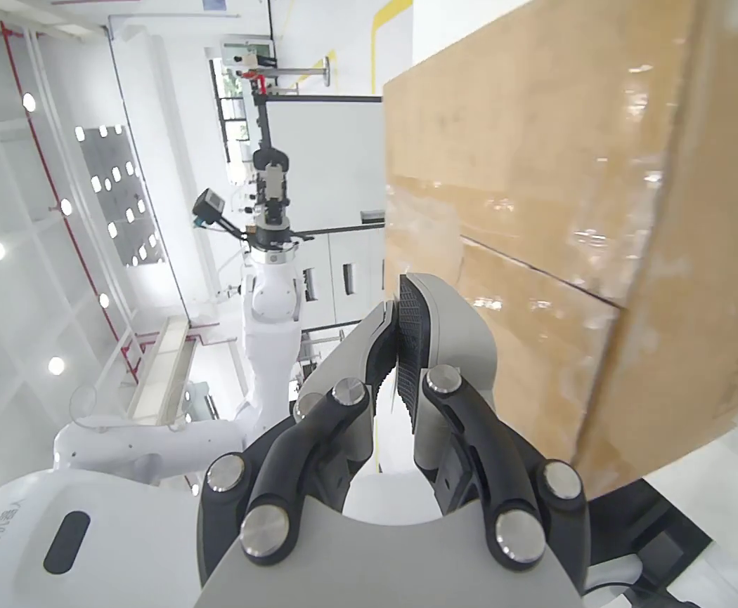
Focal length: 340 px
Relative to the camera, the cardboard box at [549, 148] sits at a depth of 14.8 centimetres.
Pixel [708, 24] has a depth from the camera of 8.5 centimetres.
The camera is separated from pixel [558, 401] by 16.7 centimetres.
The nearer to the camera, of pixel [561, 341] and pixel [725, 112], is pixel [725, 112].
